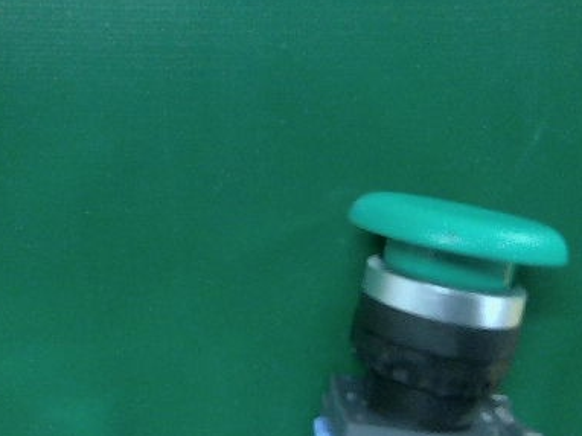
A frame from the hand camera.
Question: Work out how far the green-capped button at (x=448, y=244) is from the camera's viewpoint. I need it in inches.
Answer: Around 4.9in.

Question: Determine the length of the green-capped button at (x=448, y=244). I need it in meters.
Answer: Around 0.040m.

